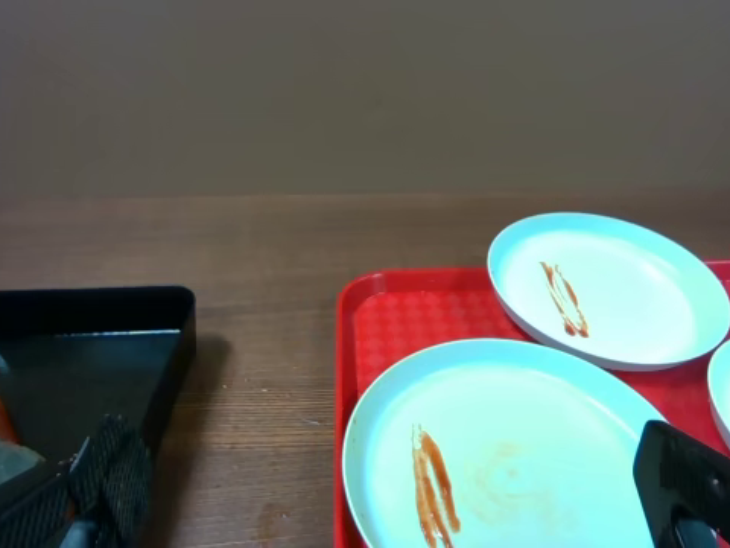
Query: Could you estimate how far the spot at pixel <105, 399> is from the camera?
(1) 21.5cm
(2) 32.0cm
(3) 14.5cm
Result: 2
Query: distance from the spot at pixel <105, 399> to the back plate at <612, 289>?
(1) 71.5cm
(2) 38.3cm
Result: 2
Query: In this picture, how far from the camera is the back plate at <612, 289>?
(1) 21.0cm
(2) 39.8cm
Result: 2
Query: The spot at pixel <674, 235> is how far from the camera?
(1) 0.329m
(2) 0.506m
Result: 2
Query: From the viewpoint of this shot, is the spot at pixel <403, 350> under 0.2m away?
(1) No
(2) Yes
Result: 1
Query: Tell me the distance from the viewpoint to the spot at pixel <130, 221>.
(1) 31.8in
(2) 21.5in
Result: 2
